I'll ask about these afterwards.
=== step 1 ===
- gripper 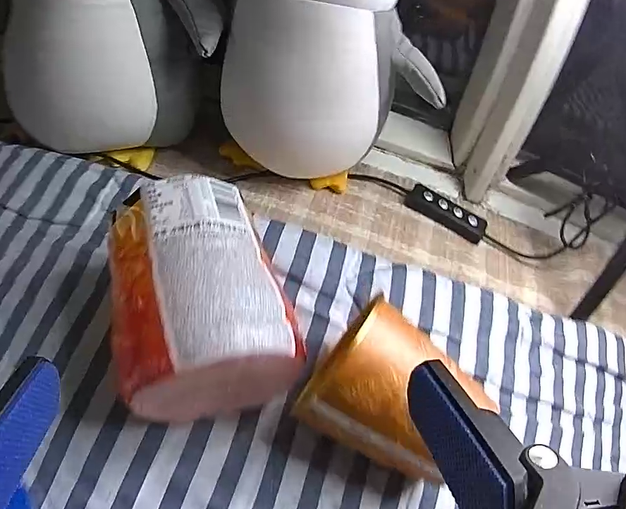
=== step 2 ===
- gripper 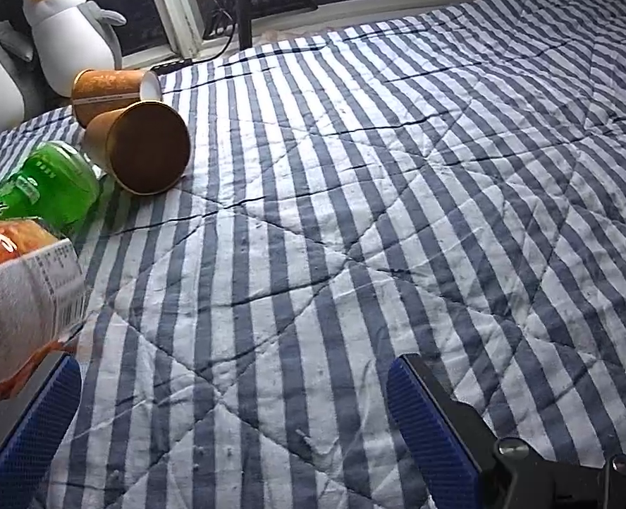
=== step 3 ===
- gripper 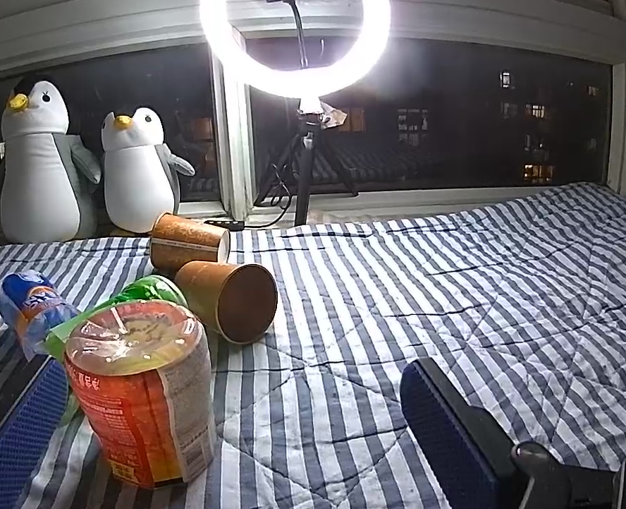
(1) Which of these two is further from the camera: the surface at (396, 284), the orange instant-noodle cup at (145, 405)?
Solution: the surface at (396, 284)
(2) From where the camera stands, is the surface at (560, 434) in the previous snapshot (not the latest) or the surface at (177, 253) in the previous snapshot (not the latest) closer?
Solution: The surface at (560, 434) in the previous snapshot (not the latest), I think.
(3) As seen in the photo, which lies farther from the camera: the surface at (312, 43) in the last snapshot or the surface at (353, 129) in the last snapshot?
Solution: I think the surface at (353, 129) in the last snapshot.
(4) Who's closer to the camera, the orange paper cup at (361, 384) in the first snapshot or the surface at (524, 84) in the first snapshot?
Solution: The orange paper cup at (361, 384) in the first snapshot, I think.
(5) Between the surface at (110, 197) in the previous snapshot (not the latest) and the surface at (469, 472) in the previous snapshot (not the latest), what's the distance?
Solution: Around 0.344 m, point to point.
